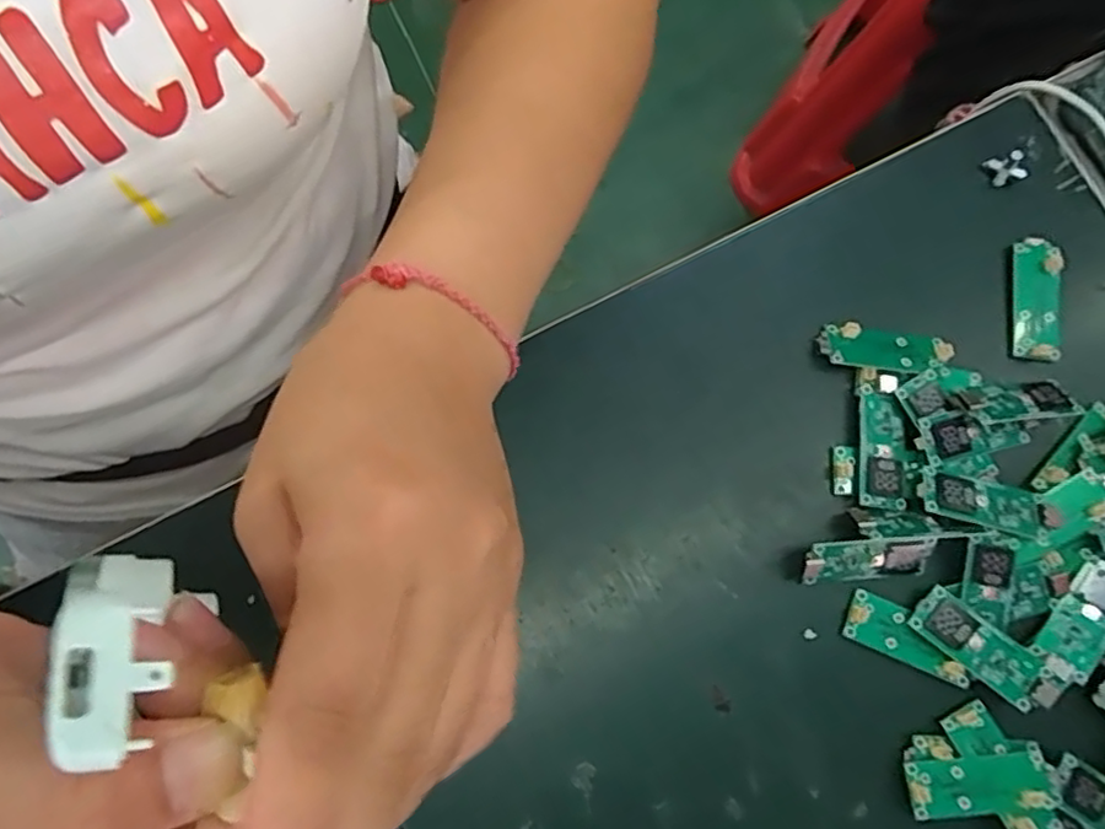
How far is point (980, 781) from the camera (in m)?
0.253
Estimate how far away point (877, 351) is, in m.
0.285
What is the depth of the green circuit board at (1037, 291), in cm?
29.5
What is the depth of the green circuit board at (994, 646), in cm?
26.3
